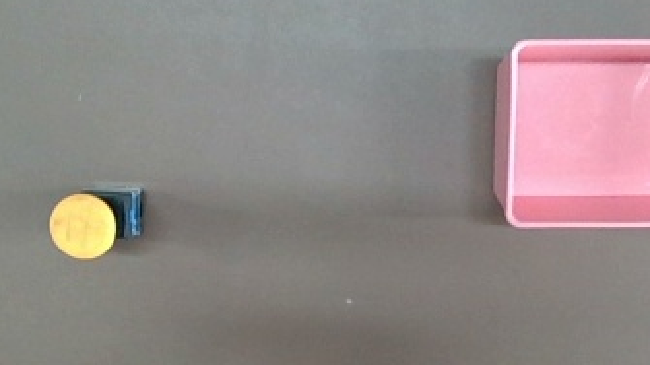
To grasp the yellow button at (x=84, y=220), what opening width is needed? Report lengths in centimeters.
Best guess: 4cm.
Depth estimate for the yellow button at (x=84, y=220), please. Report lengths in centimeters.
That's 44cm.
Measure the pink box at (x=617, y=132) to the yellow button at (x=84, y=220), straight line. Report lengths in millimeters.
Approximately 350mm.
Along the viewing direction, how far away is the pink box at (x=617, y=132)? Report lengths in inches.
About 20in.
